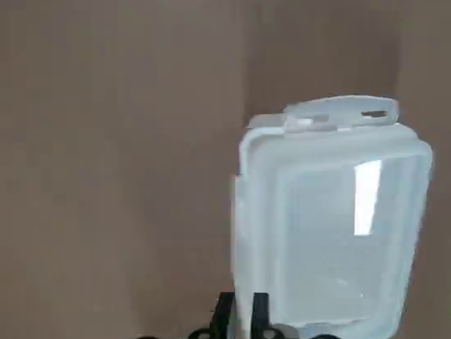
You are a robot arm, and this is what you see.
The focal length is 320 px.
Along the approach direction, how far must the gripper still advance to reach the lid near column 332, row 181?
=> 17.4 centimeters
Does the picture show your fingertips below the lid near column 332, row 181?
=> yes
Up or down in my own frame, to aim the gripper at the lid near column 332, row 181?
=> up
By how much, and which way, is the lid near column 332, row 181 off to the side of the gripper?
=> right 7.8 centimeters
